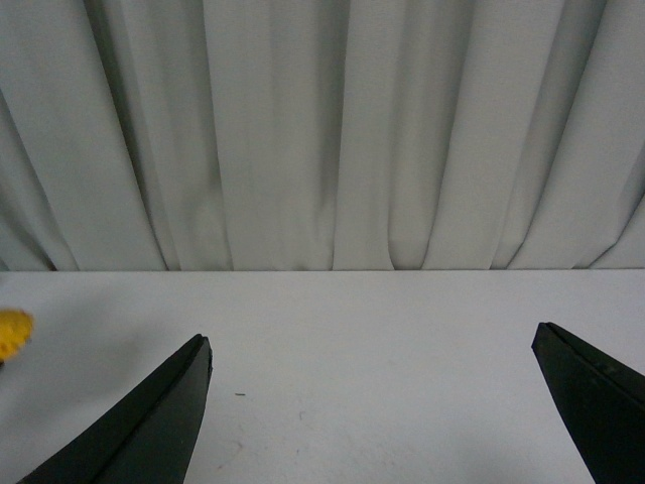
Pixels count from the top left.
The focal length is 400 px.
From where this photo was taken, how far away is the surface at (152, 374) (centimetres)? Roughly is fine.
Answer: ~8 centimetres
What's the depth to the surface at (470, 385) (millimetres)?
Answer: ~416 millimetres
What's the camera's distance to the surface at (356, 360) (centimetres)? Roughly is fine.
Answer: ~45 centimetres
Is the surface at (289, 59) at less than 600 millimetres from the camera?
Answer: yes
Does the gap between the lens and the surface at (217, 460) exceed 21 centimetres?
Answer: yes
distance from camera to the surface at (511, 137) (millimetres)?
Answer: ~435 millimetres
